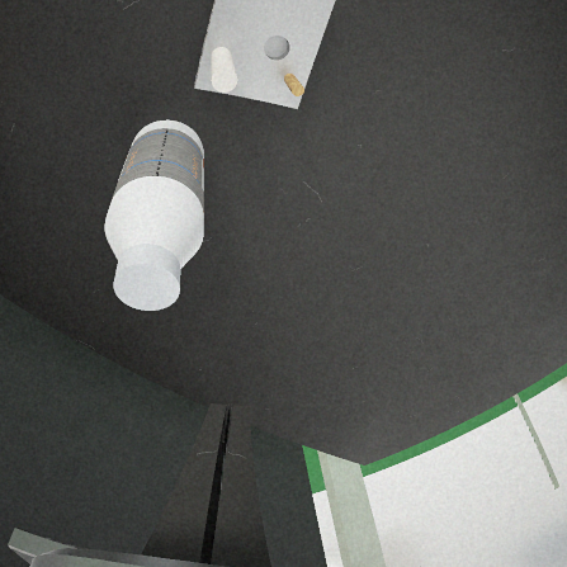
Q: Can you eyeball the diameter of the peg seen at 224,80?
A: Roughly 12 millimetres
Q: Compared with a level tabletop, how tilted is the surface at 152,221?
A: Roughly 63 degrees
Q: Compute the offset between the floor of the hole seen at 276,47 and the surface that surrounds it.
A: Roughly 8 millimetres
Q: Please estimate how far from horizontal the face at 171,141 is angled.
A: Roughly 90 degrees
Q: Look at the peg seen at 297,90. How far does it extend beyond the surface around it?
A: Roughly 25 millimetres
